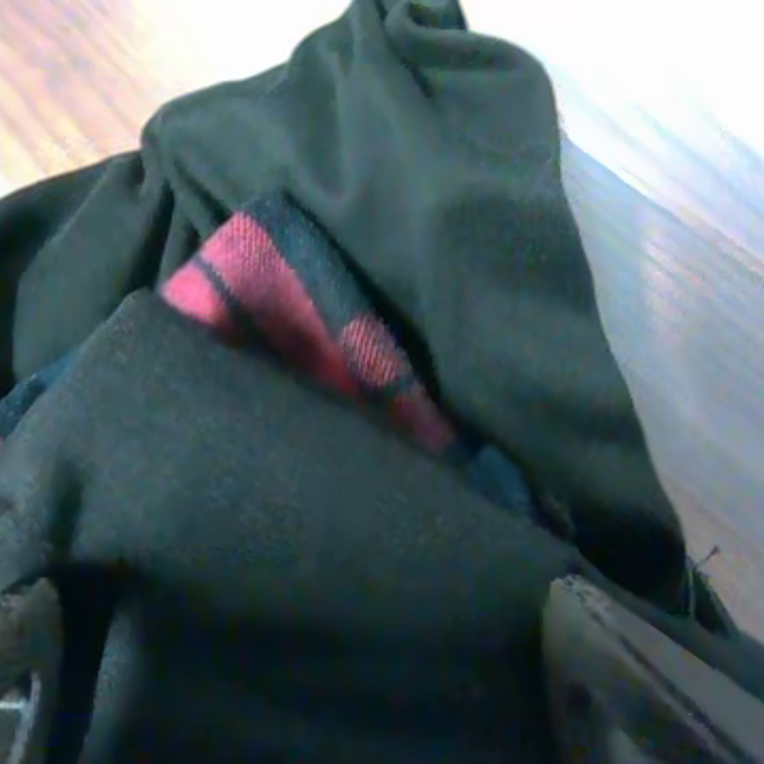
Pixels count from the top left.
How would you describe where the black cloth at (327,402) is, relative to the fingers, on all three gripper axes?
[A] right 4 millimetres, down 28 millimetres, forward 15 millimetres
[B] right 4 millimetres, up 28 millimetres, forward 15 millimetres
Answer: [B] right 4 millimetres, up 28 millimetres, forward 15 millimetres
